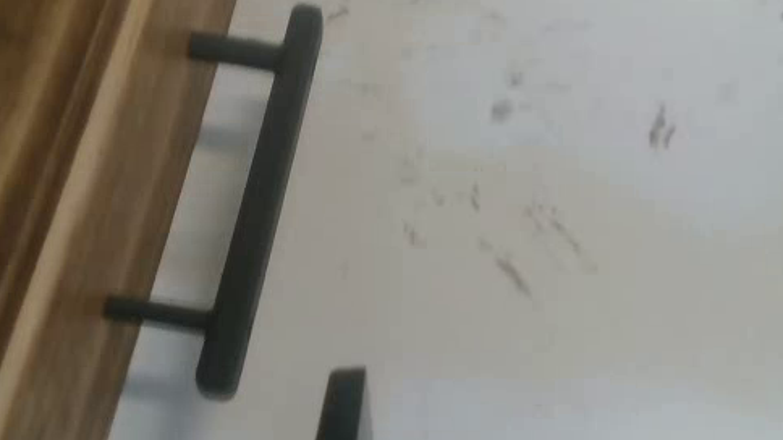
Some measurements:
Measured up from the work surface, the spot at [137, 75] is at 0.111 m.
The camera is 0.422 m above the work surface.
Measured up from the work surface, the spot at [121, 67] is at 0.124 m.
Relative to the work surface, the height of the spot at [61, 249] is 0.122 m.
